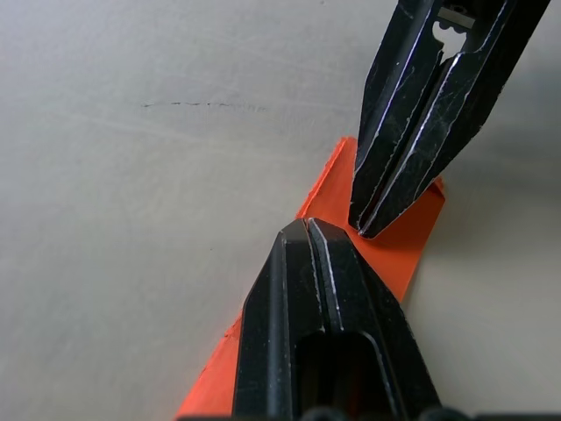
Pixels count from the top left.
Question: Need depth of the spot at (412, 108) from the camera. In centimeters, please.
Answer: Looks like 9 cm.

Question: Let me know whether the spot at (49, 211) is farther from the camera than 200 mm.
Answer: No.

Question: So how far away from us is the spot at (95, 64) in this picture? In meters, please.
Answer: 0.13 m, roughly.

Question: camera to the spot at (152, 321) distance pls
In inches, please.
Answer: It's 4 in away.

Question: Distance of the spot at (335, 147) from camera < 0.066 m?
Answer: No.

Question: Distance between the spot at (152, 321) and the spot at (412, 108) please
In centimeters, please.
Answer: Around 9 cm.

